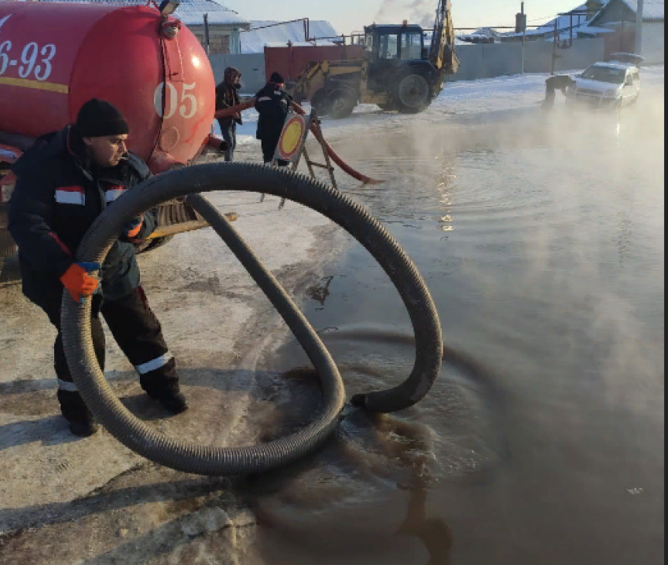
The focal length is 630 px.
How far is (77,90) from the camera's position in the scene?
4504 mm

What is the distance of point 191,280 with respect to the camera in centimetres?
543

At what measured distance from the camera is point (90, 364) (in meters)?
2.89

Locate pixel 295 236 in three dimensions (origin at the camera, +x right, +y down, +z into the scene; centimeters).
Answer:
(-41, -50, 668)

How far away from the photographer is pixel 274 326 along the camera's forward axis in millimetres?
4566

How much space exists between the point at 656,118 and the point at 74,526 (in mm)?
19693

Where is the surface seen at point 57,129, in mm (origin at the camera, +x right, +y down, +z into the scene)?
(-2088, -1158, 4727)

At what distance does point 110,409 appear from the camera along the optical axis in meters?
2.83

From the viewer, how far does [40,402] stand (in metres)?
3.53

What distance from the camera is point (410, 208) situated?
779 centimetres

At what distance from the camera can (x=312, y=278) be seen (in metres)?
5.52

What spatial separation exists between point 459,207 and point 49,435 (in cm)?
570

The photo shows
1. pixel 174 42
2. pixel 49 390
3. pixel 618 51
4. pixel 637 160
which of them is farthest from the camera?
pixel 618 51

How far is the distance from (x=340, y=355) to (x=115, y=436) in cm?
173

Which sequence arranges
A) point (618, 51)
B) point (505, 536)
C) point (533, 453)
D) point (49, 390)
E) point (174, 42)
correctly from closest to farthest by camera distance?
point (505, 536) < point (533, 453) < point (49, 390) < point (174, 42) < point (618, 51)

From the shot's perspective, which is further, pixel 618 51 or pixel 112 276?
pixel 618 51

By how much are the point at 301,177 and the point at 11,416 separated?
2.06m

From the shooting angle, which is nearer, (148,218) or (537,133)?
(148,218)

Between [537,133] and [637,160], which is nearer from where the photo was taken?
[637,160]

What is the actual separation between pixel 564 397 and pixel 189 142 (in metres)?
3.57

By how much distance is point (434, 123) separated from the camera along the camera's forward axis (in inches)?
709

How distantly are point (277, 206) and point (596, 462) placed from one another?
224 inches

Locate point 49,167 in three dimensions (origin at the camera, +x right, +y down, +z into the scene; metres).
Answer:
(-1.34, -0.54, 2.96)
